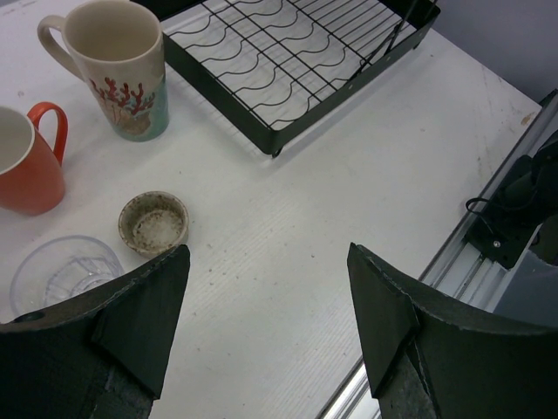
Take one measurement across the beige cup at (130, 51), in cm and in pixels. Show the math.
Physical span ≈ 9.7 cm
Endpoints: (89, 87), (160, 26)
Apparent span = √((160 − 89)² + (87 − 26)²) = 94 px
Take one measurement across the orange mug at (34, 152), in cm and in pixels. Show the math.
Physical span ≈ 11.4 cm
Endpoints: (34, 106), (34, 214)
Apparent span = 214 − 106 = 108 px
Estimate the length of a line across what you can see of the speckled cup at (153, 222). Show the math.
Physical span ≈ 7.1 cm
Endpoints: (122, 238), (184, 207)
Apparent span = √((184 − 122)² + (238 − 207)²) = 69 px
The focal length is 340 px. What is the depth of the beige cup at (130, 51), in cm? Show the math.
Depth = focal length × physical span ÷ apparent span = 340 × 9.7 ÷ 94 = 35.1 cm
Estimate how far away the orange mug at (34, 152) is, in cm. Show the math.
Depth = focal length × physical span ÷ apparent span = 340 × 11.4 ÷ 108 = 35.9 cm
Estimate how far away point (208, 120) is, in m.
0.472
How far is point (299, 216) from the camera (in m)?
0.434
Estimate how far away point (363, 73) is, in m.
0.470
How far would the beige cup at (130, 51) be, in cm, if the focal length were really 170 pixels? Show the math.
Depth = focal length × physical span ÷ apparent span = 170 × 9.7 ÷ 94 = 17.5 cm
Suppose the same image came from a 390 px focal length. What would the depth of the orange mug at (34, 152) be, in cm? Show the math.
Depth = focal length × physical span ÷ apparent span = 390 × 11.4 ÷ 108 = 41.2 cm
